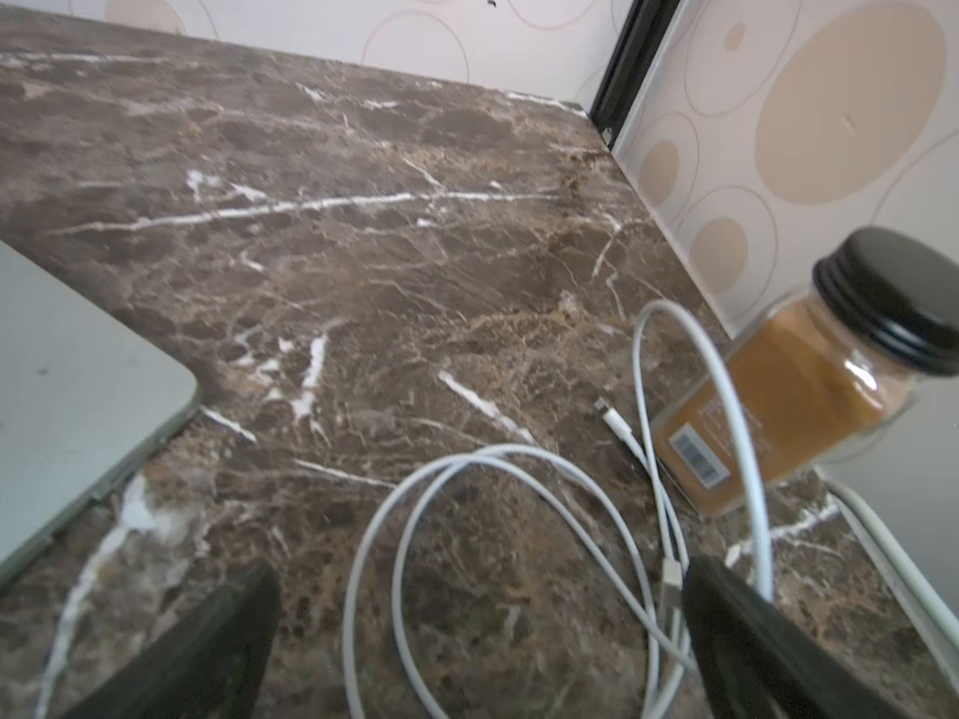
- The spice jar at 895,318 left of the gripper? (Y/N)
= N.
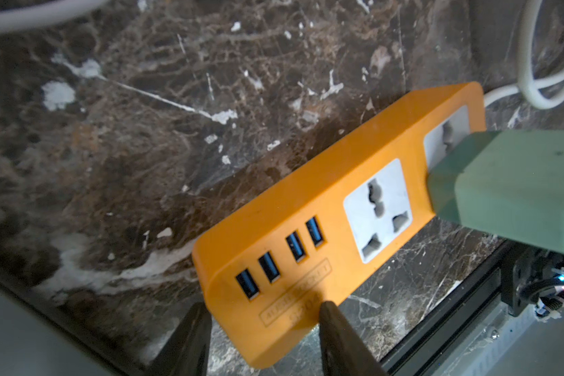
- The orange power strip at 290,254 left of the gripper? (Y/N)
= N.
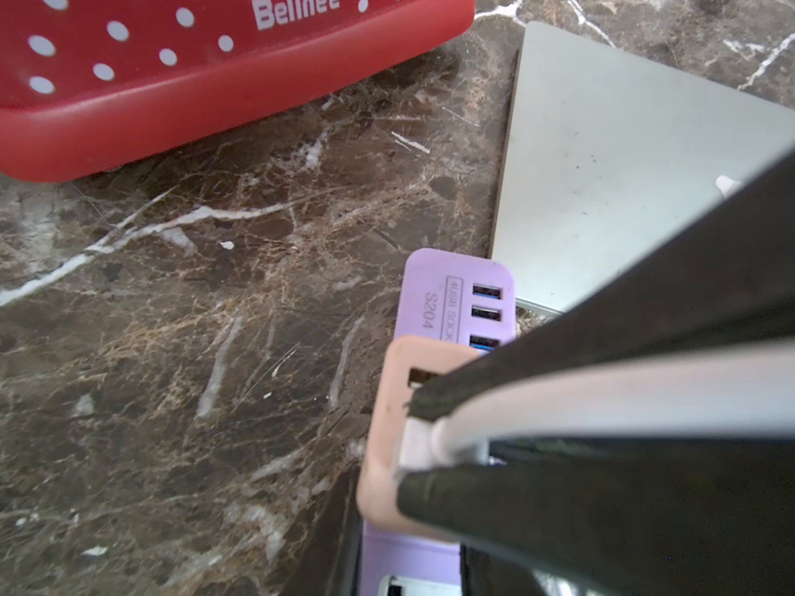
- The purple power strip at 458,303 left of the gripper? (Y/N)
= N.
